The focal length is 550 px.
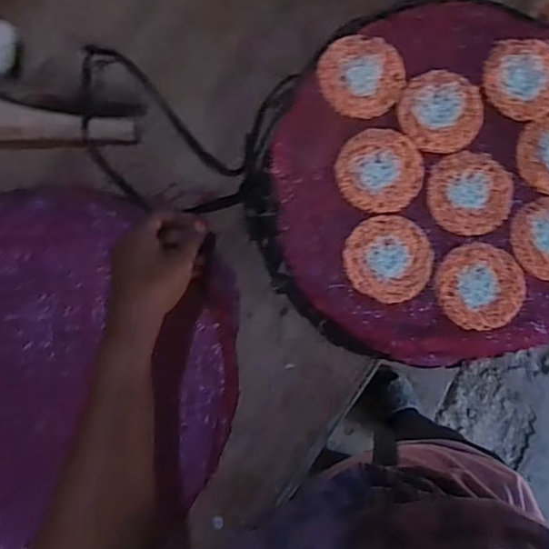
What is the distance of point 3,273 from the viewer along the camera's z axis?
0.615 metres

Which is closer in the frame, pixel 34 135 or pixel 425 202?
pixel 425 202

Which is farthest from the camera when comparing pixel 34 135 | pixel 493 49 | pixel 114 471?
pixel 34 135

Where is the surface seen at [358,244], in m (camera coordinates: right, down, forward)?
(0.083, -0.028, 0.502)

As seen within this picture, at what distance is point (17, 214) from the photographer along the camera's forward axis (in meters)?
0.627

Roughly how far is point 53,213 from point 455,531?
0.493 metres

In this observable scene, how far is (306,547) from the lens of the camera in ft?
1.032

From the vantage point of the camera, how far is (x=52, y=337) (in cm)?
59.4

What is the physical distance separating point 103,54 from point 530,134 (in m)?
0.455

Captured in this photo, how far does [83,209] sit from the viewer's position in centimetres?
60.7

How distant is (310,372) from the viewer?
539 mm

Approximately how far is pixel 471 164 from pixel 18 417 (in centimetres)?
48.8

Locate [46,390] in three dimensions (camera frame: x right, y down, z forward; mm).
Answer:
(-203, 108, 582)

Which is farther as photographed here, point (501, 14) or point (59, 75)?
point (59, 75)

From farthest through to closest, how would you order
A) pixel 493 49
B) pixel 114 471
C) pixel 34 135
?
pixel 34 135, pixel 493 49, pixel 114 471

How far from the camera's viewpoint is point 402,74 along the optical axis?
20.12 inches

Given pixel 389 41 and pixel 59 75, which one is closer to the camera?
pixel 389 41

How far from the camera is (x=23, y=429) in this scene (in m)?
0.576

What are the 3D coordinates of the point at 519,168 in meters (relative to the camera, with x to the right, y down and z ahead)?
(0.237, -0.102, 0.485)

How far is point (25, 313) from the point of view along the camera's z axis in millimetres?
603

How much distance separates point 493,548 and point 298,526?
116 millimetres

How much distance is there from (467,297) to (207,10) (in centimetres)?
42.5

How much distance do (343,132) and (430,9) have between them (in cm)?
15.6
